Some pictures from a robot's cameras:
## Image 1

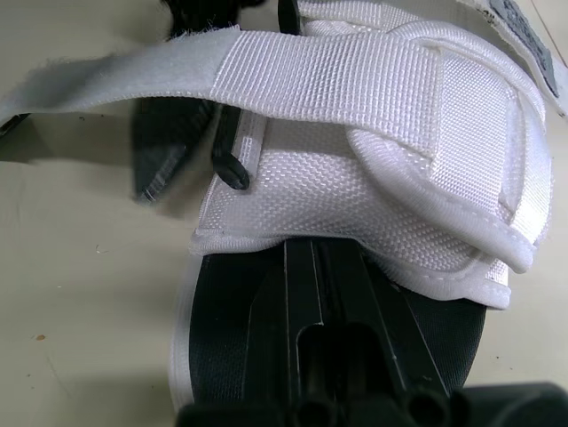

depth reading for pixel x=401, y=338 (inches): 2.4
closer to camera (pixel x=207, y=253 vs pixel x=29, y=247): pixel x=207, y=253
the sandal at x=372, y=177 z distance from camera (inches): 3.2
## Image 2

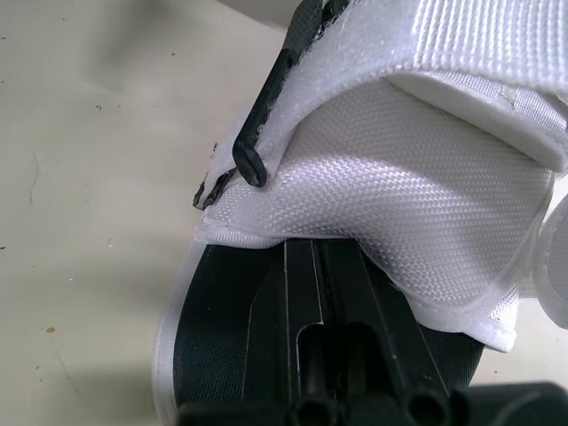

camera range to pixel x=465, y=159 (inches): 3.4
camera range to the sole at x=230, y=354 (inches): 3.8
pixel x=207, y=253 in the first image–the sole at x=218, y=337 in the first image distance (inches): 0.9
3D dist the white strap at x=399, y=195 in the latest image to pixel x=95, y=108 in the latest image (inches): 4.9
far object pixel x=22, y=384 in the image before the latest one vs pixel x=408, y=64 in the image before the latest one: pixel x=22, y=384 in the image before the latest one
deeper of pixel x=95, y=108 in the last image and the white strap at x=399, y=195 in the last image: pixel x=95, y=108 in the last image
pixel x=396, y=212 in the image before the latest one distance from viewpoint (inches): 3.3
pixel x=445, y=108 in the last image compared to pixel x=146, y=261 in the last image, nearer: pixel x=445, y=108 in the last image
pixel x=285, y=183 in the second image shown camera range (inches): 3.1
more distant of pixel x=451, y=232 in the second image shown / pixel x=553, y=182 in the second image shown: pixel x=553, y=182 in the second image shown
